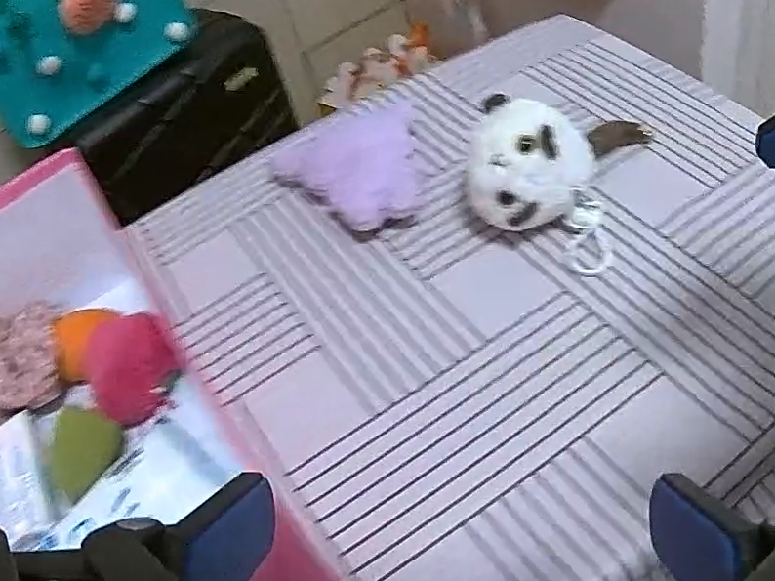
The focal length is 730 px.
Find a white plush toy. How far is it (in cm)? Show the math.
Location: (530, 159)
Edge pixels: (539, 226), (565, 116)
Size in the image = √((565 − 539)² + (226 − 116)²) = 113 px
True size ≈ 6.5 cm
Depth = focal length × true size ÷ size in the image = 730 × 6.5 ÷ 113 = 42.0 cm
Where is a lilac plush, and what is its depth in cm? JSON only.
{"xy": [356, 159], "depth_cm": 44.7}
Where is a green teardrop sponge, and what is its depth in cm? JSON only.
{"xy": [85, 441], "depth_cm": 33.5}
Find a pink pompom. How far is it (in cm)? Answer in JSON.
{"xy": [134, 366], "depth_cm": 36.2}
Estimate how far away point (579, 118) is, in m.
0.502
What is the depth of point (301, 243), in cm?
45.6
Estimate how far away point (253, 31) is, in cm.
96.7
